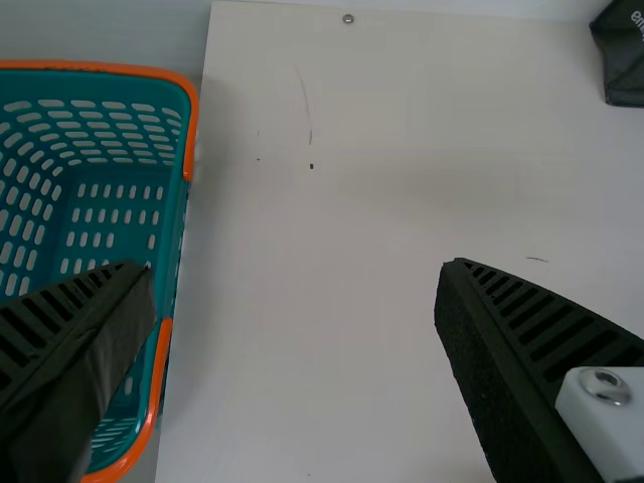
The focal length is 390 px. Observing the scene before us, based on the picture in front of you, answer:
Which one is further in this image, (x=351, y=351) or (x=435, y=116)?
(x=435, y=116)

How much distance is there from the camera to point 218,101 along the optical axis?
0.447 m

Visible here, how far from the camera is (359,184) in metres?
0.423

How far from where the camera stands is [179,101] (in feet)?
1.305

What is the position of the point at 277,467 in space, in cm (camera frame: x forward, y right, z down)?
(33.8, -3.9, 20.1)

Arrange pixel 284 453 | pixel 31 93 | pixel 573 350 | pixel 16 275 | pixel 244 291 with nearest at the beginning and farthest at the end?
pixel 573 350 → pixel 284 453 → pixel 244 291 → pixel 31 93 → pixel 16 275

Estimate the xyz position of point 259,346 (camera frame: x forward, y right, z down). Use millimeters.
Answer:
(368, -59, 104)

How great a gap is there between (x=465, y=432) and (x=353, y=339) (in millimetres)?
129

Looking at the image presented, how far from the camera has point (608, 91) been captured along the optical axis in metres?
0.459

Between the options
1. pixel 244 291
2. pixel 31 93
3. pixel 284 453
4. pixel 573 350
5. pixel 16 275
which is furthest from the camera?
pixel 16 275

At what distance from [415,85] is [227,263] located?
30.0cm

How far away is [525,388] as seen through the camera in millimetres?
70

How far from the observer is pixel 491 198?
16.77 inches

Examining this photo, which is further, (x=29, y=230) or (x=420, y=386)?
(x=29, y=230)

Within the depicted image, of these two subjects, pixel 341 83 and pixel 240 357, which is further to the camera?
pixel 341 83

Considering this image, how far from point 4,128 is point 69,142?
69mm

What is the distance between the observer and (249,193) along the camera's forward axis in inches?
16.31

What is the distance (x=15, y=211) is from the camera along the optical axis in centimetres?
46.3

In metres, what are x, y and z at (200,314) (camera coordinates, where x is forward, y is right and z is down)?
(0.375, -0.116, 0.076)

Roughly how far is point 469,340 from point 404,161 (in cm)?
36.5

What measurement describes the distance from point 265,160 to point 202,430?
0.886ft

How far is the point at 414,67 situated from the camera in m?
0.473

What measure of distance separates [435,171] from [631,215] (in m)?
0.220
